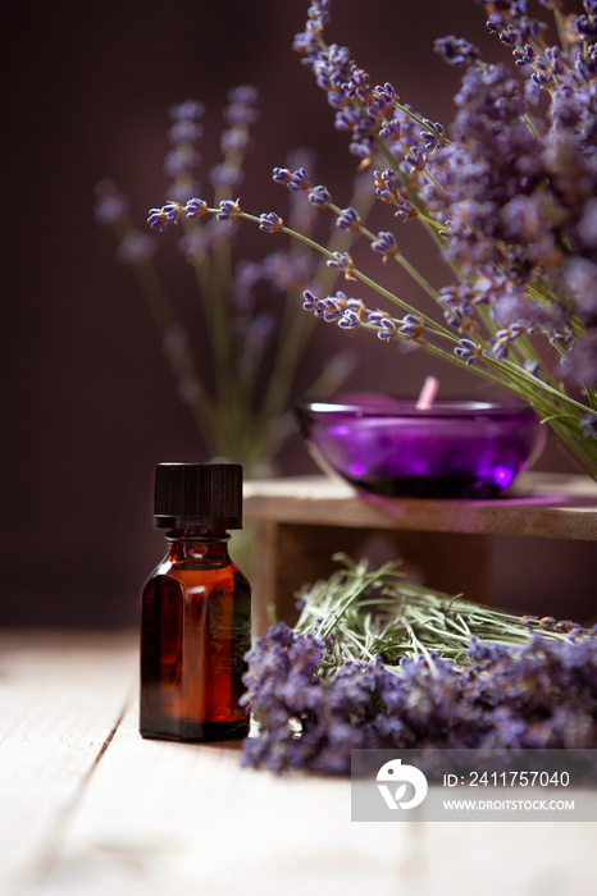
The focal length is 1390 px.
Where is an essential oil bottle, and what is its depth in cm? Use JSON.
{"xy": [196, 609], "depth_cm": 40.0}
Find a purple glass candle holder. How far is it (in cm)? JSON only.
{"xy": [422, 444], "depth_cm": 44.4}
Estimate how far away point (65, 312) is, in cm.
64.7
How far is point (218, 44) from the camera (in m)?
0.64
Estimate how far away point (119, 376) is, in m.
0.65
